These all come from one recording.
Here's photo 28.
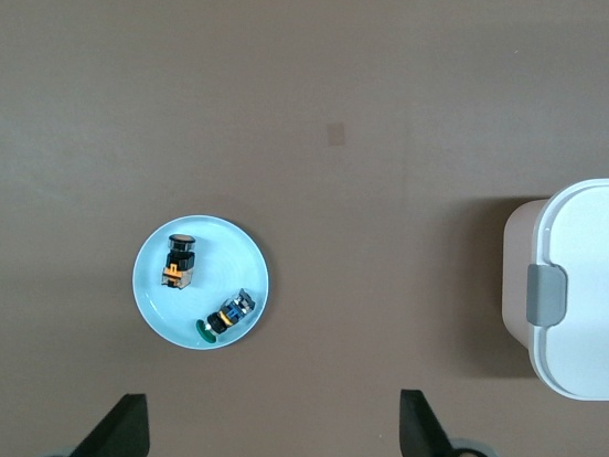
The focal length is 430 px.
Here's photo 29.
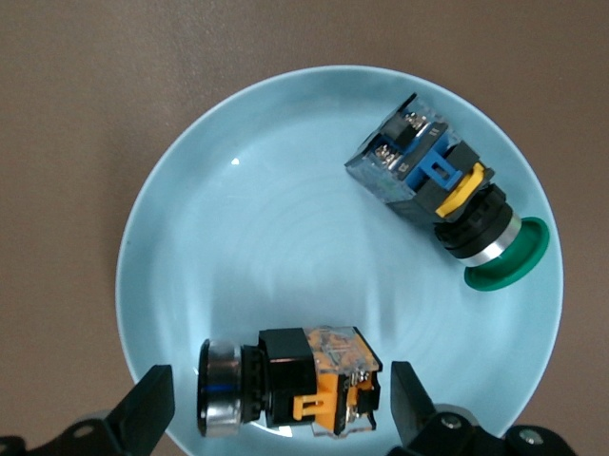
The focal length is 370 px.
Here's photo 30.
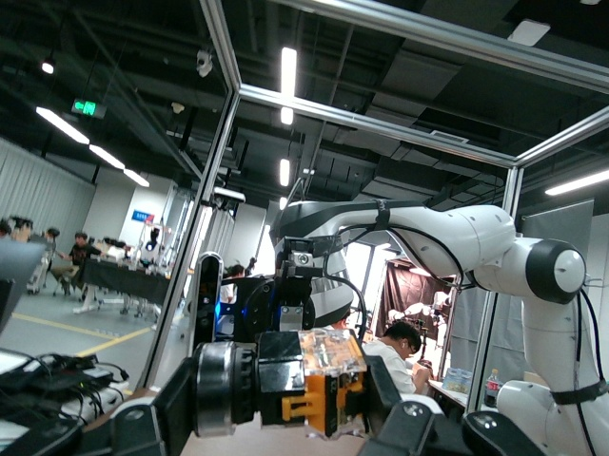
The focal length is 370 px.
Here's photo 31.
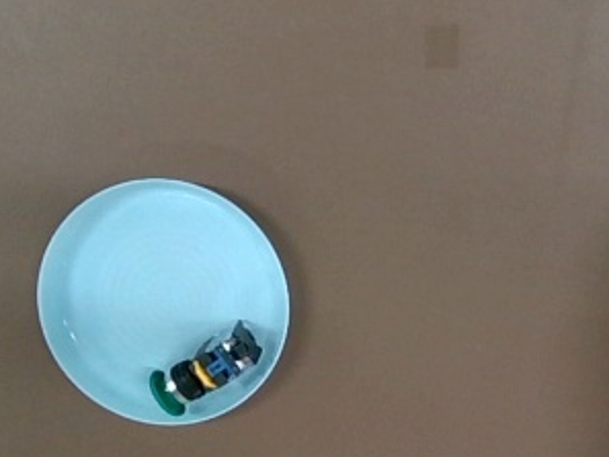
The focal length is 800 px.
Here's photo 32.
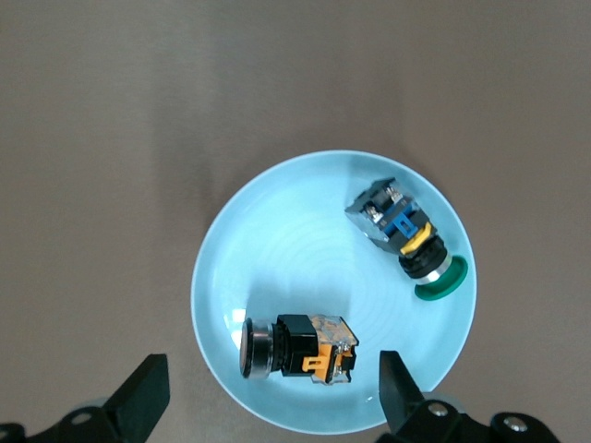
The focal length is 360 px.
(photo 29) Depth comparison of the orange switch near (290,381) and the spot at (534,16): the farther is the spot at (534,16).
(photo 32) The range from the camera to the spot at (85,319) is 227 millimeters.
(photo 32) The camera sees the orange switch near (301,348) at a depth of 205 millimeters.
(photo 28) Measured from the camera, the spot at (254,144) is 583 millimeters away.
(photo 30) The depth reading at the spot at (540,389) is 757 millimeters.
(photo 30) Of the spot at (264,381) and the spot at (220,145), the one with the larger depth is the spot at (220,145).
